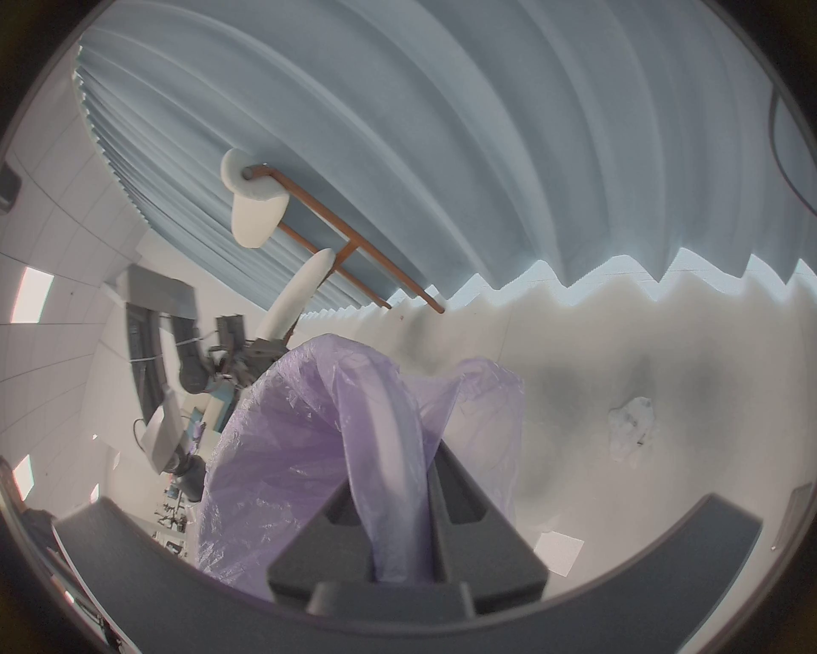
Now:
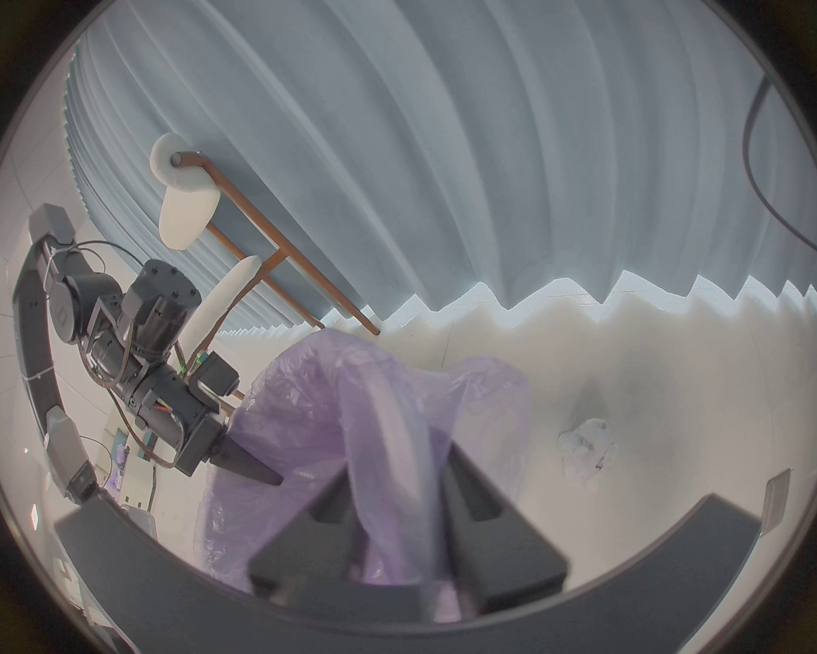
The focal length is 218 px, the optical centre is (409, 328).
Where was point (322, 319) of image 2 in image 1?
[388, 300]
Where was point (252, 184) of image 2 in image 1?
[318, 185]
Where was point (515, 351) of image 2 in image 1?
[573, 328]
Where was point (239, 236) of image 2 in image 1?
[309, 231]
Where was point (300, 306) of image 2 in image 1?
[368, 289]
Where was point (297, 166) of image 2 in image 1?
[358, 164]
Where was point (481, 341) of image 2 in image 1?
[541, 318]
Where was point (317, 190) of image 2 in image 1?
[379, 184]
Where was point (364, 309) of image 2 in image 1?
[428, 289]
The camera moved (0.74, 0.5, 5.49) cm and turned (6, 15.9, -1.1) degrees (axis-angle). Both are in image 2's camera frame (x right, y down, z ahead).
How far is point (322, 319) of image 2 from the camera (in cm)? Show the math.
In image 1: (388, 300)
Lens distortion: small
Corrected for the turn = (388, 300) rotated by (-6, -15.9, 1.1) degrees = (324, 321)
Shift in x = 324 - 322 = 2 px, too small to triangulate
Depth by eye ≈ 97.2 cm
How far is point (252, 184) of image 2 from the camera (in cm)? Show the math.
In image 1: (318, 185)
Lens distortion: too large to triangulate
Depth by eye ≈ 41.0 cm
